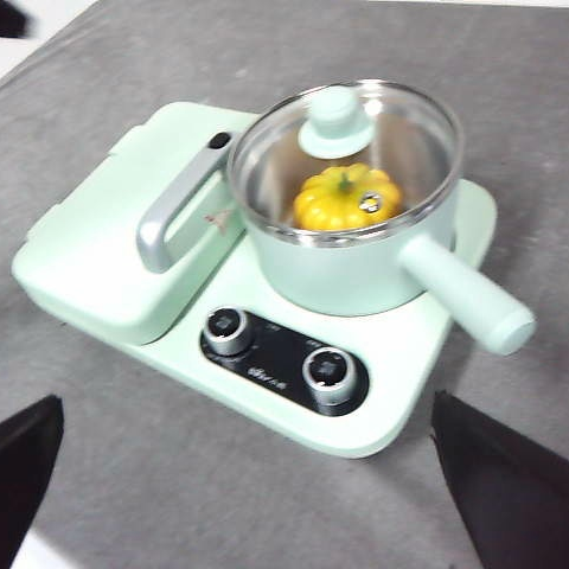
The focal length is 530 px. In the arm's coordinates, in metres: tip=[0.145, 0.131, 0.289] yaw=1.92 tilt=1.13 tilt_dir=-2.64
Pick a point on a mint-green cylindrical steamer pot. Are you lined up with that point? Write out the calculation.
Mint-green cylindrical steamer pot: at (371, 269)
Going straight down, the gripper lands: below the image
Error right in the image ≈ 0.035 m
Error up in the image ≈ 0.178 m
Image right, in the arm's axes = (cos(yaw), sin(yaw)) = (cos(1.92), sin(1.92)) = (-0.342, 0.940)
Image up, in the arm's axes = (-sin(yaw), cos(yaw)) = (-0.940, -0.342)
Move = error right × image right + error up × image up = 0.035 × (-0.342, 0.940) + 0.178 × (-0.940, -0.342) = (-0.179, -0.028) m
Target = tip + move = (0.145, 0.131) + (-0.179, -0.028) = (-0.034, 0.103) m
Length of the move = √((-0.179)² + (-0.028)²) = 0.181 m
Lined up (within 0.02 m)? 0.181 ≥ 0.02, so no
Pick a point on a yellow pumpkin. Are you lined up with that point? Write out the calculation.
Yellow pumpkin: at (352, 196)
Going straight down, the gripper lands: below the image
Error right in the image ≈ 0.032 m
Error up in the image ≈ 0.250 m
Image right, in the arm's axes = (cos(yaw), sin(yaw)) = (cos(1.92), sin(1.92)) = (-0.342, 0.940)
Image up, in the arm's axes = (-sin(yaw), cos(yaw)) = (-0.940, -0.342)
Move = error right × image right + error up × image up = 0.032 × (-0.342, 0.940) + 0.250 × (-0.940, -0.342) = (-0.246, -0.055) m
Target = tip + move = (0.145, 0.131) + (-0.246, -0.055) = (-0.101, 0.076) m
Length of the move = √((-0.246)² + (-0.055)²) = 0.252 m
Lined up (within 0.02 m)? 0.252 ≥ 0.02, so no
